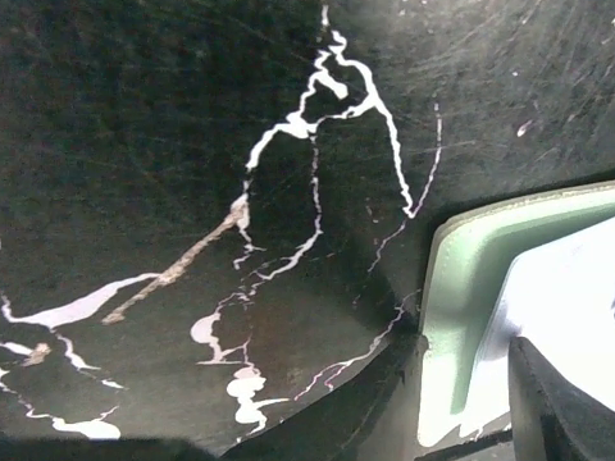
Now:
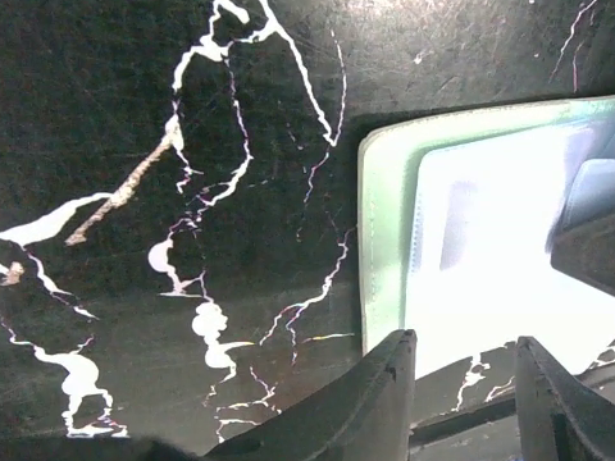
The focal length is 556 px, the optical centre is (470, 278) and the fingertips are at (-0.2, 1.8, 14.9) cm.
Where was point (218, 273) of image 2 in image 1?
[263, 340]
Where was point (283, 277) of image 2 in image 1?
[331, 340]
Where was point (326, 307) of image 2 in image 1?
[369, 364]
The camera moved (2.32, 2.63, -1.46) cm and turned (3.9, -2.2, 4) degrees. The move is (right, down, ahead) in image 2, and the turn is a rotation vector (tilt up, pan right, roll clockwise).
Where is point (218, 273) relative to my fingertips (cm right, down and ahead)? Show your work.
Match in image 1: (263, 340)
Lens distortion: small
With the camera's turn undone = (263, 340) rotated by (-3.9, 2.2, -4) degrees = (291, 391)
Parallax in y = 391 − 273 = 118 px
Pixels from centre = 391 − 278 = 113 px
Depth = (focal length × move down − pixels from centre × move ahead) ÷ parallax = (556 × 2.63 − 113 × (-1.46)) ÷ 118 = (1462.28 − (-164.98)) ÷ 118 = 1627.26 ÷ 118 = 13.8 cm
Right of the camera = (x − centre x) × depth ÷ focal length = (218 − 470) × 13.8 ÷ 556 = -6.3 cm
Down from the camera = (y − centre y) × depth ÷ focal length = (273 − 278) × 13.8 ÷ 556 = -0.1 cm
From the fingertips = (right, down, depth) − fingertips = (-6.3, -0.1, 13.8) − (-0.2, 1.8, 14.9) = (-6.1, -1.9, -1.1) cm
Between the fingers? no
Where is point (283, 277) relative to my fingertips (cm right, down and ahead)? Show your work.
Match in image 1: (331, 340)
Lens distortion: small
With the camera's turn undone = (331, 340) rotated by (-3.9, 2.2, -4) degrees = (358, 387)
Parallax in y = 387 − 277 = 110 px
Pixels from centre = 387 − 278 = 109 px
Depth = (focal length × move down − pixels from centre × move ahead) ÷ parallax = (556 × 2.63 − 109 × (-1.46)) ÷ 110 = (1462.28 − (-159.14)) ÷ 110 = 1621.42 ÷ 110 = 14.7 cm
Right of the camera = (x − centre x) × depth ÷ focal length = (283 − 470) × 14.7 ÷ 556 = -4.9 cm
Down from the camera = (y − centre y) × depth ÷ focal length = (277 − 278) × 14.7 ÷ 556 = 0.0 cm
From the fingertips = (right, down, depth) − fingertips = (-4.9, 0.0, 14.7) − (-0.2, 1.8, 14.9) = (-4.7, -1.8, -0.2) cm
Between the fingers? maybe
